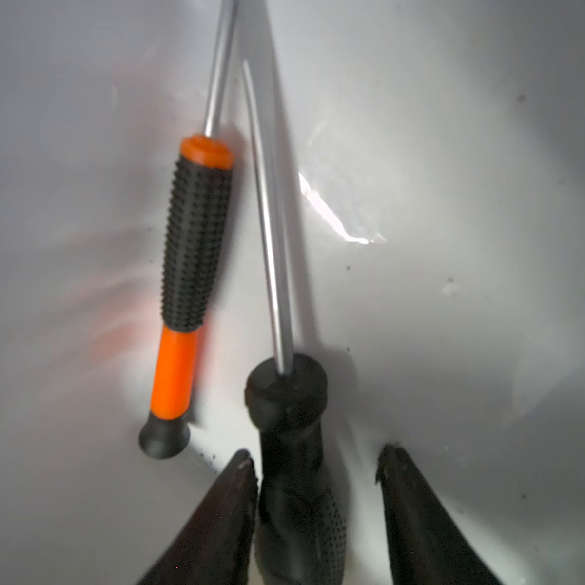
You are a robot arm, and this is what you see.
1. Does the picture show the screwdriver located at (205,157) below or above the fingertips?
The screwdriver located at (205,157) appears above the fingertips in the picture.
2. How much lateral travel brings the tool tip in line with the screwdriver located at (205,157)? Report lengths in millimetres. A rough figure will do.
It comes to 25mm to the left.
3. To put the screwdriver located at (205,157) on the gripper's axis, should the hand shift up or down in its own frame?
Move the gripper up.
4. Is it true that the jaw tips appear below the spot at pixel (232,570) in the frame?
No.
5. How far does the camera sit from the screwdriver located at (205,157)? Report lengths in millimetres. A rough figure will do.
It's 73mm away.
